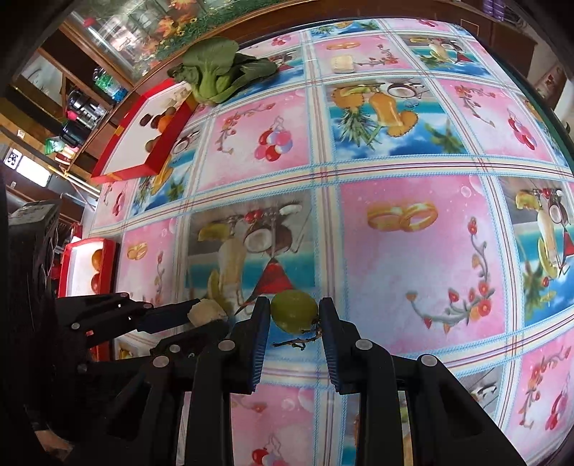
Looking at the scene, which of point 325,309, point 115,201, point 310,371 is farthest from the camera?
point 115,201

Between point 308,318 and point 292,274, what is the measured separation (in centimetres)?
4.7

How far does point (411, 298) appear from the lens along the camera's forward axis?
127 millimetres

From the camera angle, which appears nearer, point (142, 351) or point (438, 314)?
point (438, 314)

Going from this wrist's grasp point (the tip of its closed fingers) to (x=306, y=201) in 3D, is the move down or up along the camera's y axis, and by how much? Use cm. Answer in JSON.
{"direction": "up", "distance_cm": 7.2}

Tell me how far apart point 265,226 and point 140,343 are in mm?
198

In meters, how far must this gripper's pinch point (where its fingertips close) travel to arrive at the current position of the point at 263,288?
0.039

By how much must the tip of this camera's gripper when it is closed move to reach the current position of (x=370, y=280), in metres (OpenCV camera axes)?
(0.051, -0.014, 0.010)

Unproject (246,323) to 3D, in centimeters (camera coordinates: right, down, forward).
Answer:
(-2.1, 3.5, 9.4)

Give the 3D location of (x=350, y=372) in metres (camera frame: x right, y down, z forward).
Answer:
(0.021, 0.045, 0.068)

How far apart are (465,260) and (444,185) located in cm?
5.9

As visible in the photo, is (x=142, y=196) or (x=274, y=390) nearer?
(x=274, y=390)

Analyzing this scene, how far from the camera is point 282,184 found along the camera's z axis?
0.180m

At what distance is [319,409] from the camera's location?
4.84 inches

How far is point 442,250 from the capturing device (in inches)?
5.00

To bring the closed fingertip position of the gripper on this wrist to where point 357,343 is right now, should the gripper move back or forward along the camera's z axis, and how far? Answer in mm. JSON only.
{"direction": "back", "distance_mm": 52}

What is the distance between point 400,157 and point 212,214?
0.173 metres

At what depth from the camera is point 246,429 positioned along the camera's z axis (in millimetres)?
131

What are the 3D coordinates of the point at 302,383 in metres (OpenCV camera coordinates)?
(0.007, 0.095, 0.133)

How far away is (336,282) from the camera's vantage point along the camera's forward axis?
0.478 feet

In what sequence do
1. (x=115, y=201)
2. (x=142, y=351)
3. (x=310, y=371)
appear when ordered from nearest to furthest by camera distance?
(x=310, y=371) < (x=142, y=351) < (x=115, y=201)

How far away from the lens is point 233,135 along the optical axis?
22.3cm

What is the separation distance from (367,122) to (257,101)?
14.6 cm

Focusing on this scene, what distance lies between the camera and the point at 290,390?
0.437 ft

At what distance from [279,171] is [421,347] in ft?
0.582

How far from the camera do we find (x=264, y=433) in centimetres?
12.6

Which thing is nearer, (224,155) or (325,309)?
(325,309)
